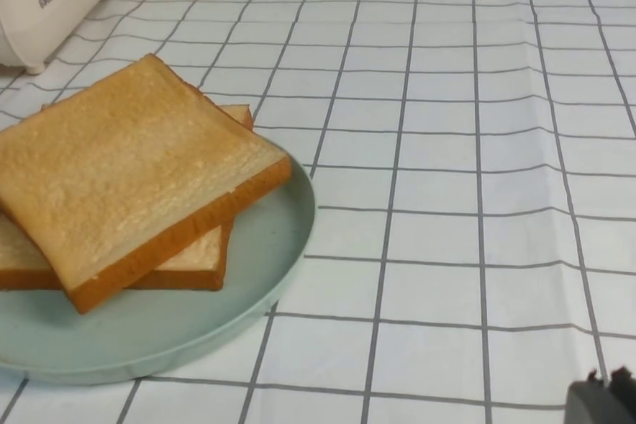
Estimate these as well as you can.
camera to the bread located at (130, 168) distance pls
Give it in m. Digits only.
0.306
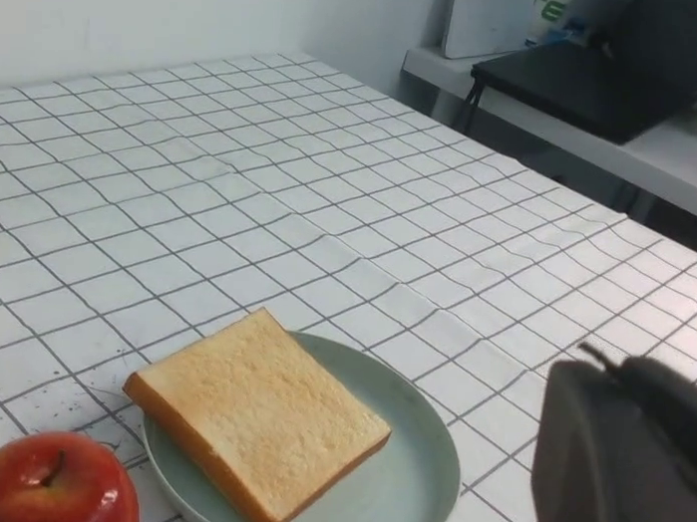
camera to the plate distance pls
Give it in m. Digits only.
0.500
